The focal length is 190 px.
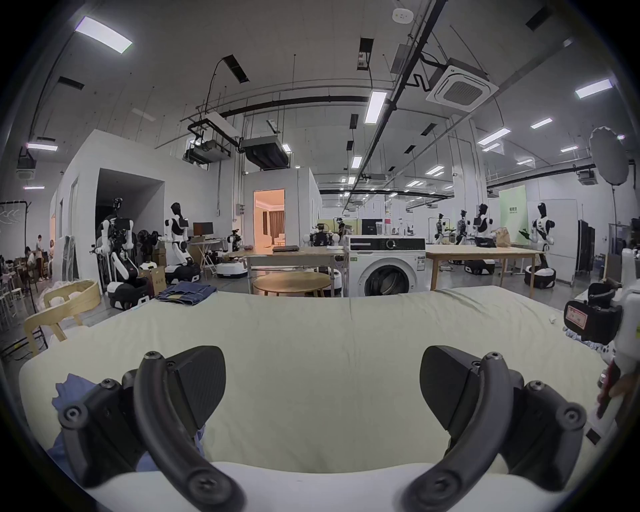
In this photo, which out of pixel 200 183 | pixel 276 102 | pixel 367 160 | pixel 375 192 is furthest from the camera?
pixel 375 192

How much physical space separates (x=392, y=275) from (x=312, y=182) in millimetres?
6247

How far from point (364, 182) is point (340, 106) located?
12.259 ft

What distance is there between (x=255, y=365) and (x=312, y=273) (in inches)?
65.57

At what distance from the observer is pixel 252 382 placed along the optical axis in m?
0.332

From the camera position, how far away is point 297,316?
698 mm

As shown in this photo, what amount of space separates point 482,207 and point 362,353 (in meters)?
4.690

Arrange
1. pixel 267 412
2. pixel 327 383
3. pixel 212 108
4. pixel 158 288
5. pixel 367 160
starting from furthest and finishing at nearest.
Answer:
pixel 367 160 → pixel 212 108 → pixel 158 288 → pixel 327 383 → pixel 267 412

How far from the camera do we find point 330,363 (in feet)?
1.369

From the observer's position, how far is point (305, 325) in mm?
624

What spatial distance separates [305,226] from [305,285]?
4906 mm

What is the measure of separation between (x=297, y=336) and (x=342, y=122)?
8.013 metres

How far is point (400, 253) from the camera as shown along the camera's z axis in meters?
1.291

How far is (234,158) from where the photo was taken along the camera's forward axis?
5393 mm

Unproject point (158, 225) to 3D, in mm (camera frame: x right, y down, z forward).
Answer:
(-4037, -768, 3595)

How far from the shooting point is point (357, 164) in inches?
268.63

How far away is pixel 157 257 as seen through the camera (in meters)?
3.409

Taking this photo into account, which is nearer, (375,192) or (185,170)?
(185,170)

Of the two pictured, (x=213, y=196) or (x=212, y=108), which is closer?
(x=212, y=108)

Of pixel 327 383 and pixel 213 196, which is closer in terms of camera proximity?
pixel 327 383

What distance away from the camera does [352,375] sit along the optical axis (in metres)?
0.368

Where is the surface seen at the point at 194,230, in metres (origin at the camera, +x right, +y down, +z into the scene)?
(-3.349, -0.686, 4.343)

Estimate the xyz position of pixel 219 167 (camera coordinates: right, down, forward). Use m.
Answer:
(-3.375, -3.005, 5.366)
